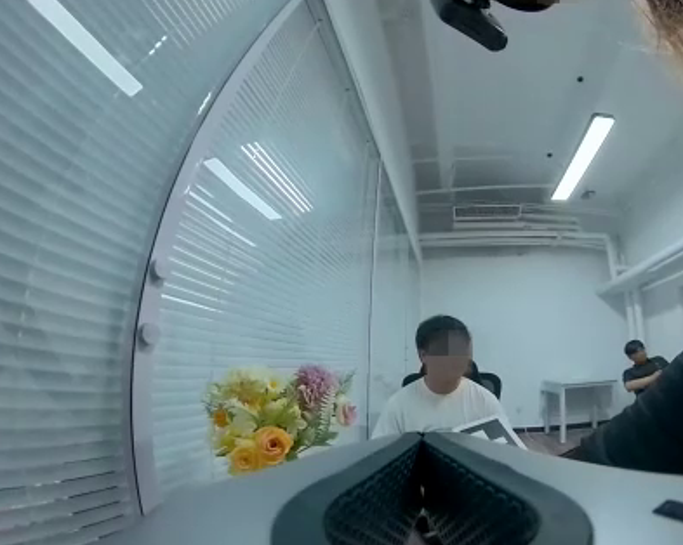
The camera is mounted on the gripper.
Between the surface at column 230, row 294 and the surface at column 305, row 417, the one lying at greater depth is the surface at column 230, row 294.
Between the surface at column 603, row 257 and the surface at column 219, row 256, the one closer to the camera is the surface at column 219, row 256.
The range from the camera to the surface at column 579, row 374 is two hundred thirty centimetres.
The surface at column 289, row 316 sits seventy-three centimetres from the camera.
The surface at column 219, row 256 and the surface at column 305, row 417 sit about thirty-five centimetres from each other.
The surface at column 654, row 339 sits one hundred seventy centimetres from the camera.
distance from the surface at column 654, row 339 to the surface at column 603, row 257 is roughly one hundred thirty-seven centimetres
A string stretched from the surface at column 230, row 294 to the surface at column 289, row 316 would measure twenty-two centimetres.
